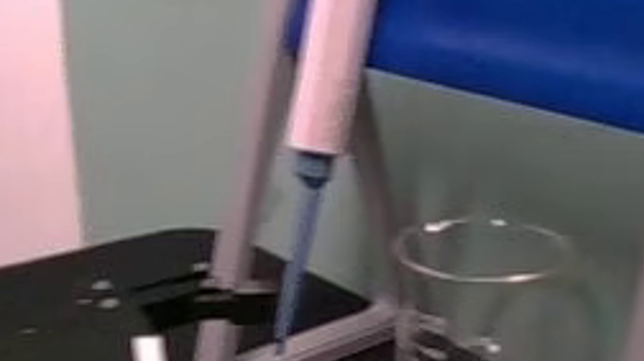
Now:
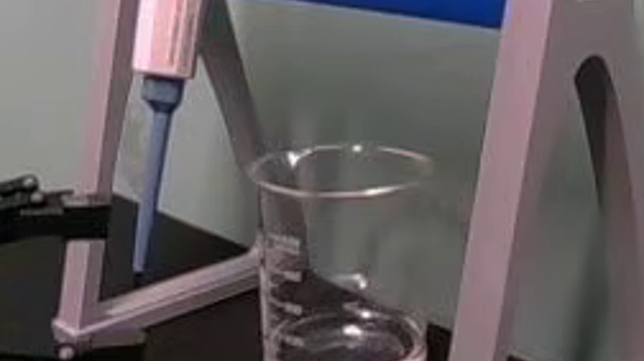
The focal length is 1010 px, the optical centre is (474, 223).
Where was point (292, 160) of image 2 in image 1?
[430, 231]
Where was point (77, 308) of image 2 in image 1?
out of view
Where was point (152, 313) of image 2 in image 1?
out of view
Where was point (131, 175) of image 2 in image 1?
[259, 225]
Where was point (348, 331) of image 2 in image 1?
out of view
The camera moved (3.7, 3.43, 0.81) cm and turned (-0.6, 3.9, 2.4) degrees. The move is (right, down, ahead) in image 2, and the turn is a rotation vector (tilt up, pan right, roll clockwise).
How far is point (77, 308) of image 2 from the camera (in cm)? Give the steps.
Same point in image 1: out of view, so can't triangulate
Depth by eye ≈ 55.0 cm
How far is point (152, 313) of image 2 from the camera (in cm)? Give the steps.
Same point in image 1: out of view, so can't triangulate
Depth by eye ≈ 58.6 cm
